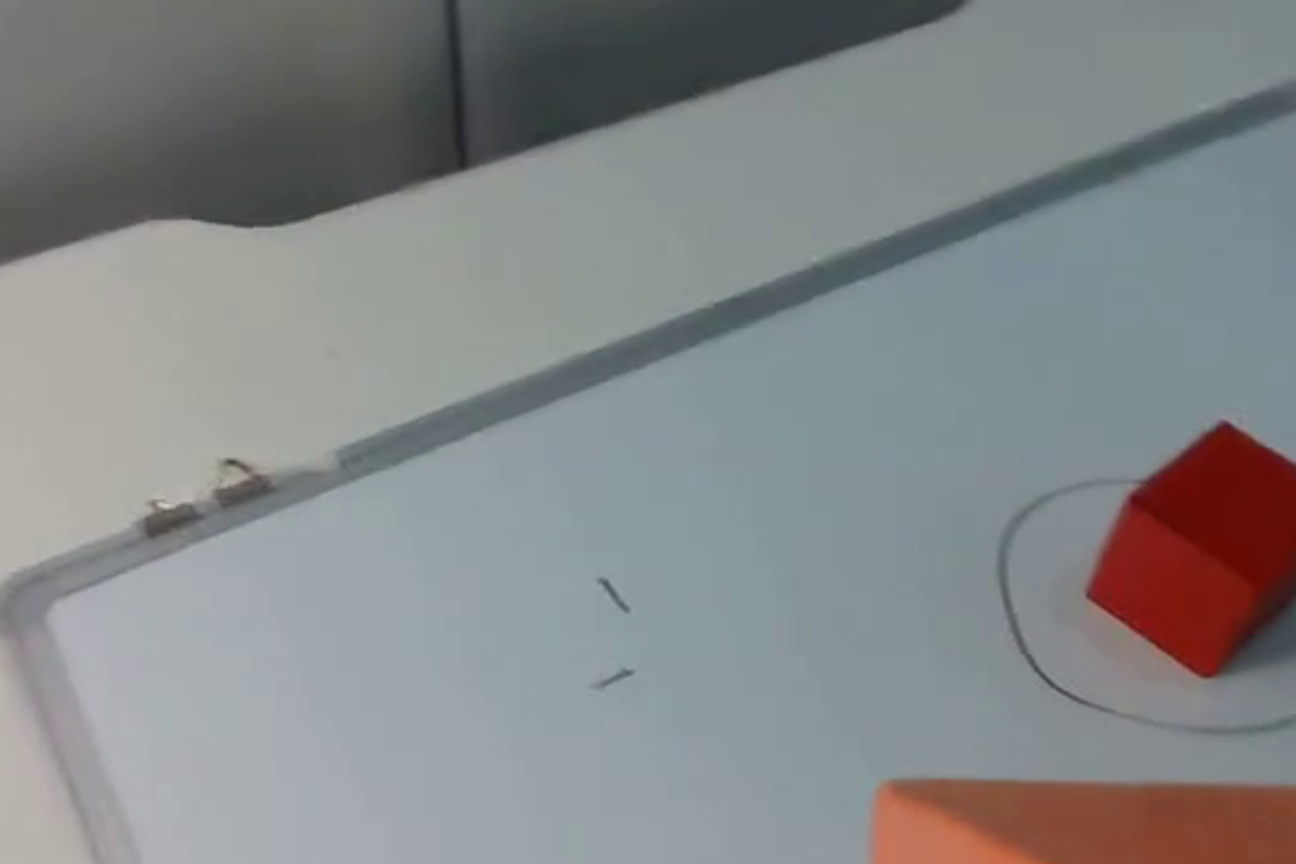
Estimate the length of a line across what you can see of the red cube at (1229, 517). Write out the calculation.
Real size ≈ 6.9 cm
Edges: (1151, 641), (1272, 451)
Size in the image = √((1272 - 1151)² + (641 - 451)²) = 225 px
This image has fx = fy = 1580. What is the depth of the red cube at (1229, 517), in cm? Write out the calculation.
Distance from the camera = focal length · real size / size in the image = 1580 · 6.9 / 225 = 48.5 cm
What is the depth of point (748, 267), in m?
0.654
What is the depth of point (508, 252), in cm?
66.1
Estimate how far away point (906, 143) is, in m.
0.710
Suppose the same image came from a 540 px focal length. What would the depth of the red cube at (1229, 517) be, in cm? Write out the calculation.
Distance from the camera = focal length · real size / size in the image = 540 · 6.9 / 225 = 16.6 cm
